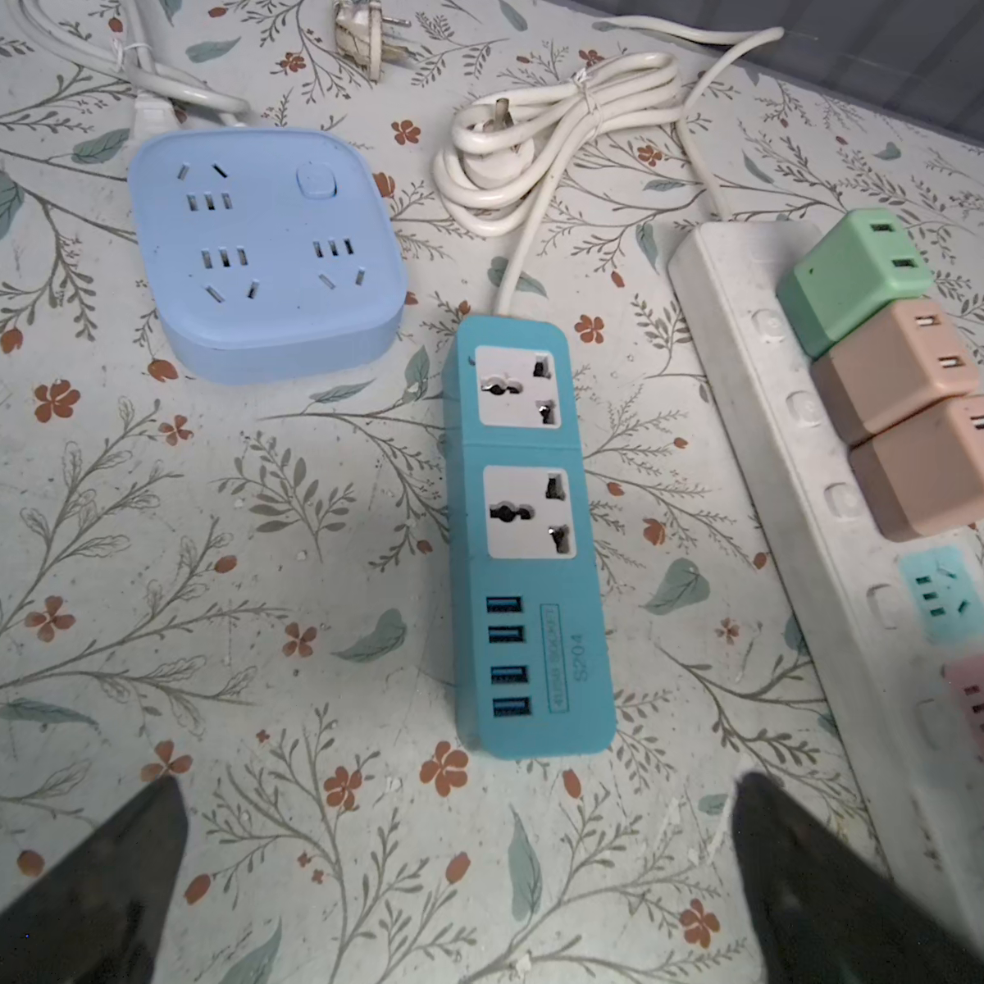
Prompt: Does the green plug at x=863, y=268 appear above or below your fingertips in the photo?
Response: Above.

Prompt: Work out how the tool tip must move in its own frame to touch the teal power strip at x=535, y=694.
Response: 2.8 centimetres right, then 5.1 centimetres down, then 7.4 centimetres forward.

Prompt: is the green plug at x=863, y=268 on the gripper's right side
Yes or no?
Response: Yes.

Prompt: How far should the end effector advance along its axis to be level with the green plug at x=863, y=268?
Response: 17.7 centimetres.

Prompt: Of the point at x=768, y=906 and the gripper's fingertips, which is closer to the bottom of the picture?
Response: The point at x=768, y=906.

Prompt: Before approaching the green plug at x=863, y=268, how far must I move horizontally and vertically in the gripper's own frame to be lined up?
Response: 16.9 centimetres right, then 6.3 centimetres up.

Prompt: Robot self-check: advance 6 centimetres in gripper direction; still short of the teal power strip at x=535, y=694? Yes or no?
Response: Yes.

